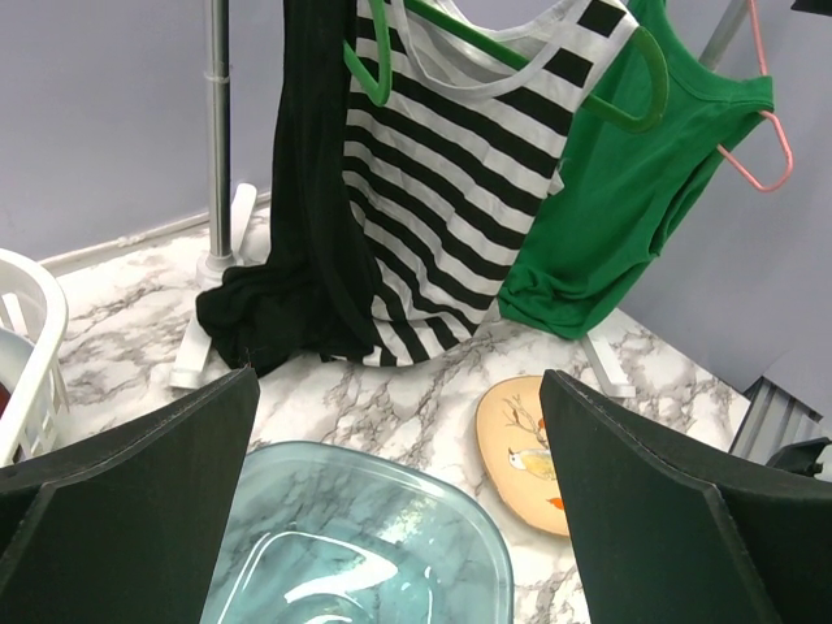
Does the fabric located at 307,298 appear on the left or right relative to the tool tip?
From what I can see, left.
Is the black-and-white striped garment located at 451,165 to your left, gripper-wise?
No
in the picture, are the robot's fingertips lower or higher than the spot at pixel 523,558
The robot's fingertips are higher in the picture.
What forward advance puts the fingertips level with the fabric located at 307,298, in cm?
28.1 cm ahead.
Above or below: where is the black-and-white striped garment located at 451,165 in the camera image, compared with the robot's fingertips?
In the camera image, the black-and-white striped garment located at 451,165 is above the robot's fingertips.
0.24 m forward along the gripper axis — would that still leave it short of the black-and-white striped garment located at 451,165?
Yes
